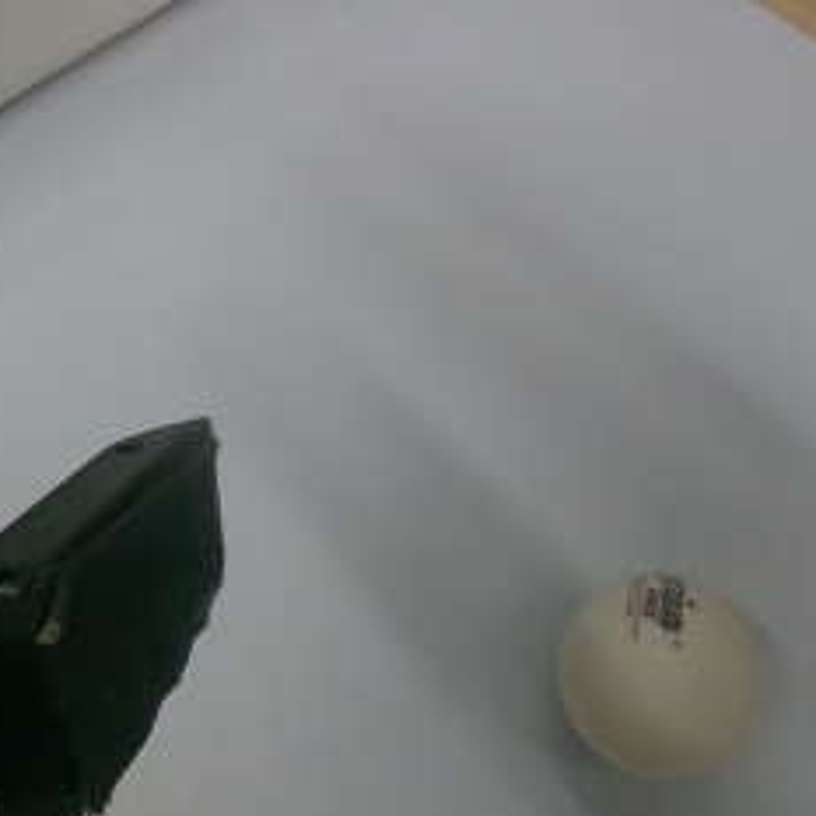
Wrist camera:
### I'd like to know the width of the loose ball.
around 3.8 cm

